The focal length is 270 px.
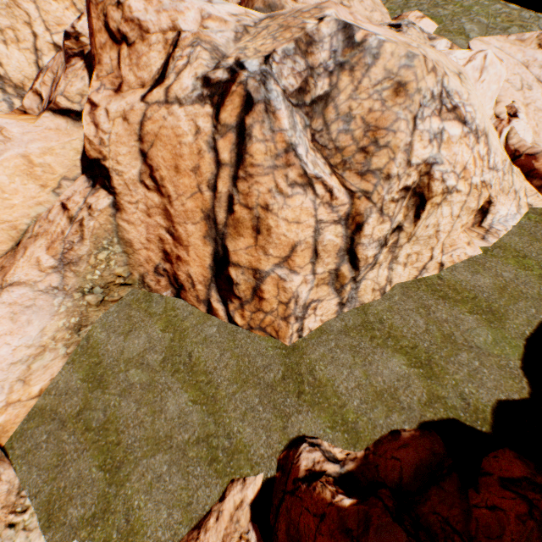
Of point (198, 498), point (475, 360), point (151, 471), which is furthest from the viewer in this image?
point (475, 360)

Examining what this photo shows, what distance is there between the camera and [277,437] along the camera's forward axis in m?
7.70

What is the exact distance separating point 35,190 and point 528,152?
21.7 meters

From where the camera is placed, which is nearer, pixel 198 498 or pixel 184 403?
pixel 198 498

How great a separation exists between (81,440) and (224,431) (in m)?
4.51

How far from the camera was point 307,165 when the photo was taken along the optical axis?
7.81 metres

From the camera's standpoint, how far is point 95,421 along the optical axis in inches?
340

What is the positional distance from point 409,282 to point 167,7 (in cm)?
1232

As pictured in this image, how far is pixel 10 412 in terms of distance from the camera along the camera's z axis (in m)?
8.70

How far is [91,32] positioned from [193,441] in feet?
47.1

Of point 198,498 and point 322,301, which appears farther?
point 322,301

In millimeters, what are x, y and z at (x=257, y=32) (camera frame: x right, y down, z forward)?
(-428, -7299, 8297)

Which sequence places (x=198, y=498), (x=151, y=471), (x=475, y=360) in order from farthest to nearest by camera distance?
(x=475, y=360), (x=151, y=471), (x=198, y=498)

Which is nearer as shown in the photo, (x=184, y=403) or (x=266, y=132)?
(x=266, y=132)

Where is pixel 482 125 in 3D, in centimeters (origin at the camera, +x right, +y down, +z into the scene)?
(657, -452, 843)

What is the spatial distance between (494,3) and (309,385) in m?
29.7

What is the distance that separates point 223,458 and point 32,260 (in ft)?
30.5

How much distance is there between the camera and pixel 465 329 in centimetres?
893

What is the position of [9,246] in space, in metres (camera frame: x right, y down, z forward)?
(-10.23, -0.94, 10.61)

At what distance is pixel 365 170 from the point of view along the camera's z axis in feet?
25.5

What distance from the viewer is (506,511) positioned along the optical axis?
5.80 m

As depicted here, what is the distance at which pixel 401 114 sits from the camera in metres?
7.44

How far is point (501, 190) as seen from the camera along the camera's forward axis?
1090cm
